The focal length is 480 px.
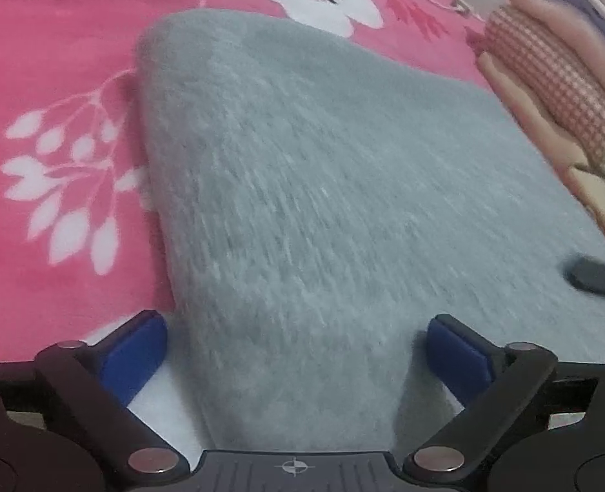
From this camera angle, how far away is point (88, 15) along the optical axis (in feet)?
0.722

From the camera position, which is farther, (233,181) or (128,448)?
(233,181)

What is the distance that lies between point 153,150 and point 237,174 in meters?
0.038

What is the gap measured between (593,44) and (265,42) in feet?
1.600

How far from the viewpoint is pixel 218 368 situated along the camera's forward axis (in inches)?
4.96

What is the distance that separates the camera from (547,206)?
0.242 meters

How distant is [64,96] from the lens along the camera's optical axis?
0.183 m

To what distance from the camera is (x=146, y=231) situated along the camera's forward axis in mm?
172

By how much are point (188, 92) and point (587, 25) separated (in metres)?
0.540

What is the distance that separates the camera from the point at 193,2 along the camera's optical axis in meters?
0.288

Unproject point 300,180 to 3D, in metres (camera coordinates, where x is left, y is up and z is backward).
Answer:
(0.001, 0.022, -0.166)

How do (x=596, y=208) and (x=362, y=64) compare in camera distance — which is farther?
(x=596, y=208)

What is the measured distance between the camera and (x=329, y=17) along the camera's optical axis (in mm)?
398

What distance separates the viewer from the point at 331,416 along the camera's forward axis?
5.09 inches

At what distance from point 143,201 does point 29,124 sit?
0.187 feet

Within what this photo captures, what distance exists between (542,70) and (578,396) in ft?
1.886

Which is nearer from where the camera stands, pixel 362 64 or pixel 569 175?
pixel 362 64

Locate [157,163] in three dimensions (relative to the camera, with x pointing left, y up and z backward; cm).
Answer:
(5.2, 2.9, -16.5)

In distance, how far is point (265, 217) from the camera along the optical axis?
5.88 inches

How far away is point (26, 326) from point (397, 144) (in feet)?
0.544

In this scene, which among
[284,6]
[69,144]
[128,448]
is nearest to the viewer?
[128,448]

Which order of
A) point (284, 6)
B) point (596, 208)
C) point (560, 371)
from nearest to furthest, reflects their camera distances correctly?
point (560, 371) → point (284, 6) → point (596, 208)

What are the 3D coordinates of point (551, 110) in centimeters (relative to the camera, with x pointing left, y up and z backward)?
(-31.7, 16.7, -54.0)
